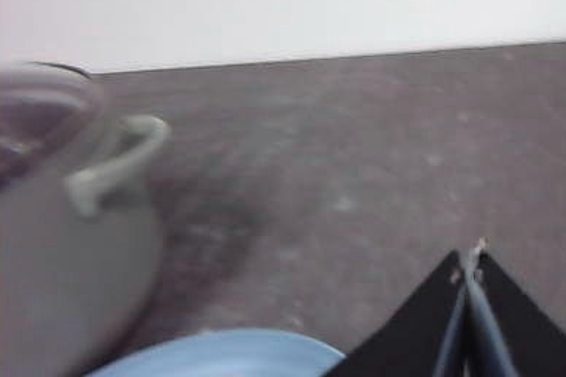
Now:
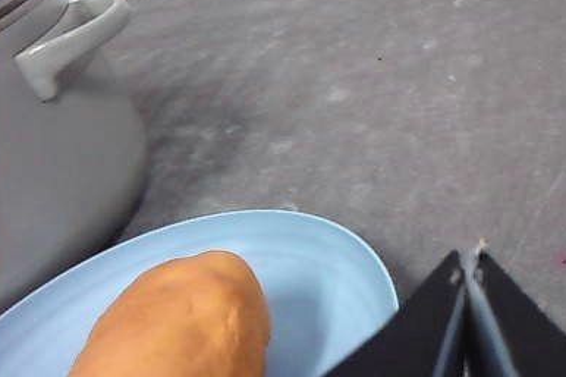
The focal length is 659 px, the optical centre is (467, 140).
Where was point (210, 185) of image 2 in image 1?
[219, 291]
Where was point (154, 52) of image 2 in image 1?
[171, 139]
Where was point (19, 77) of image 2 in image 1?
[66, 197]
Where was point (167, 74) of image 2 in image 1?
[183, 165]
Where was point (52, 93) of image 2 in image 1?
[94, 213]
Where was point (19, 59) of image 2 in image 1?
[70, 182]
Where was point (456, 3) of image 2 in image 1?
[461, 118]
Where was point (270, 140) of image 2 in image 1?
[278, 247]
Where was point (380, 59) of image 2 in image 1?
[387, 170]
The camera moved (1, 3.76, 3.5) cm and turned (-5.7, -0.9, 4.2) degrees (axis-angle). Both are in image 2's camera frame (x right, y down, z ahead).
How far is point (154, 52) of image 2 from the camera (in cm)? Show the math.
Same point in image 1: (171, 139)
Lens distortion: small
Corrected for the turn = (171, 139) rotated by (5.7, 0.9, -4.2) degrees = (181, 95)
Shift in y = 95 − 52 = 43 px
Pixels from centre = 95 − 140 = -45 px
Depth = (focal length × move down − pixels from centre × move ahead) ÷ shift = (659 × 3.76 − (-45) × 3.5) ÷ 43 = (2477.84 − (-157.5)) ÷ 43 = 2635.34 ÷ 43 = 61.3 cm
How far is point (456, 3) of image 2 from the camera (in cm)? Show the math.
Same point in image 1: (461, 118)
Lens distortion: small
Corrected for the turn = (461, 118) rotated by (5.7, 0.9, -4.2) degrees = (467, 52)
Shift in y = 52 − 3 = 49 px
Pixels from centre = 52 − 140 = -88 px
Depth = (focal length × move down − pixels from centre × move ahead) ÷ shift = (659 × 3.76 − (-88) × 3.5) ÷ 49 = (2477.84 − (-308)) ÷ 49 = 2785.84 ÷ 49 = 56.9 cm
